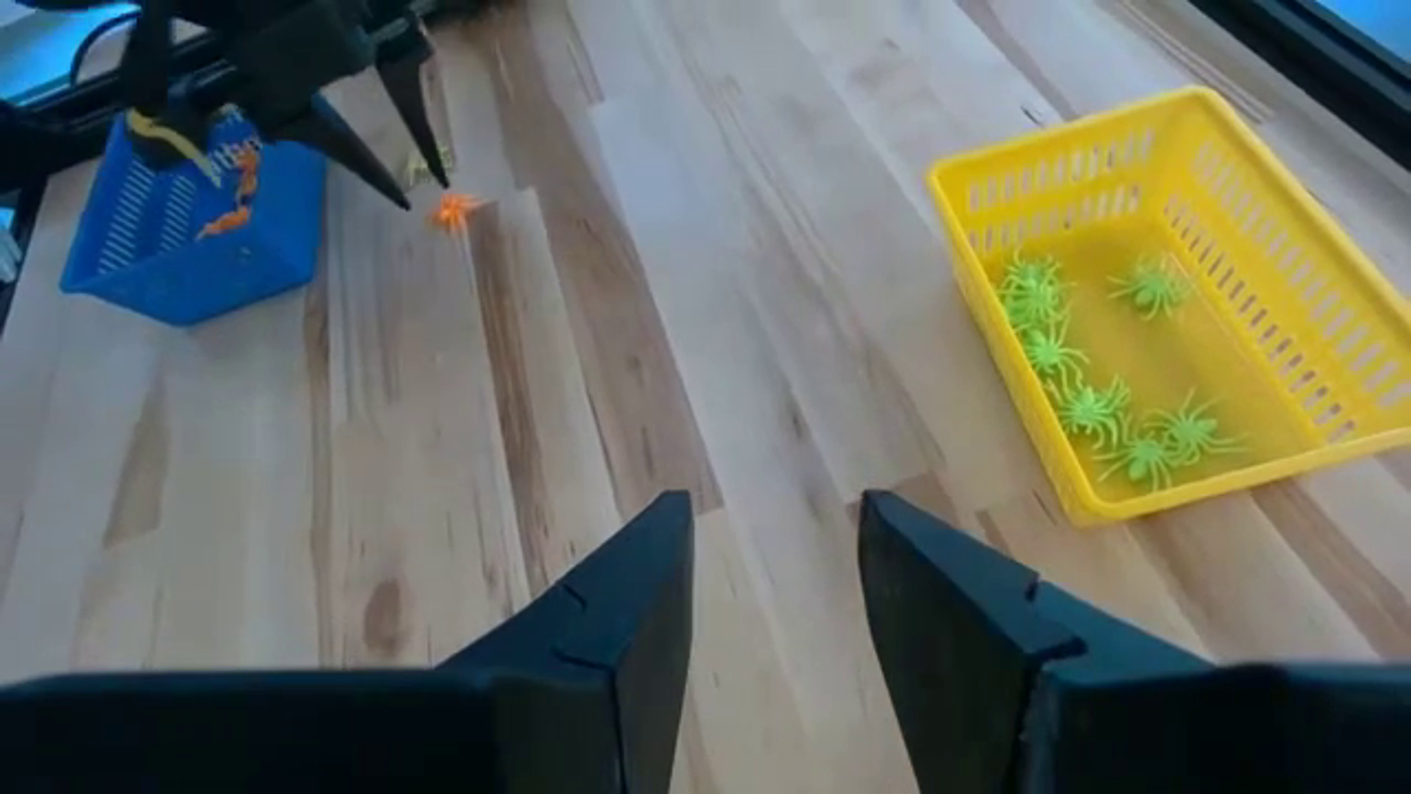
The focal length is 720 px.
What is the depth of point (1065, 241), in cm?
31.2
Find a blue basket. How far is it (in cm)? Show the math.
Pixel: (173, 276)
Edge pixels: (92, 185), (316, 254)
Apparent size = √((316 − 92)² + (254 − 185)²) = 234 px
Real size ≈ 13.0 cm
Depth = focal length × real size ÷ apparent size = 720 × 13.0 ÷ 234 = 40.0 cm
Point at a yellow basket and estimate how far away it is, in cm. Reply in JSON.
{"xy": [1149, 179], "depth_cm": 29.7}
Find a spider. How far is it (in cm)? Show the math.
Pixel: (1158, 290)
Edge pixels: (1133, 272), (1170, 313)
Apparent size = √((1170 − 1133)² + (313 − 272)²) = 55 px
Real size ≈ 2.2 cm
Depth = focal length × real size ÷ apparent size = 720 × 2.2 ÷ 55 = 28.8 cm
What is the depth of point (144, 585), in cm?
33.6
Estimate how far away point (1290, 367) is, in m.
0.255
